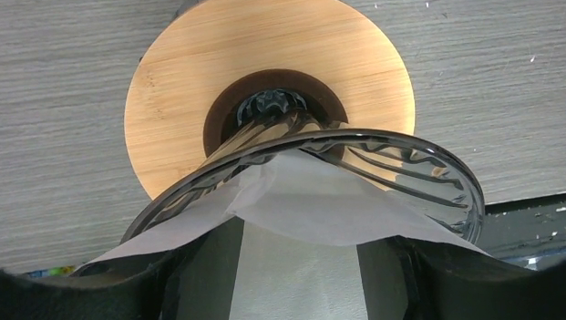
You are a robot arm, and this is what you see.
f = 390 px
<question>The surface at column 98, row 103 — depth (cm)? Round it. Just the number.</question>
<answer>26</answer>
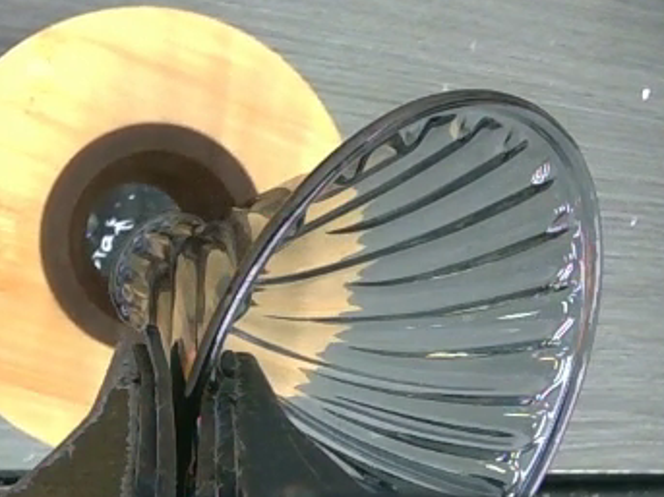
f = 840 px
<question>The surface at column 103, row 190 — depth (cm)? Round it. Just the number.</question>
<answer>21</answer>
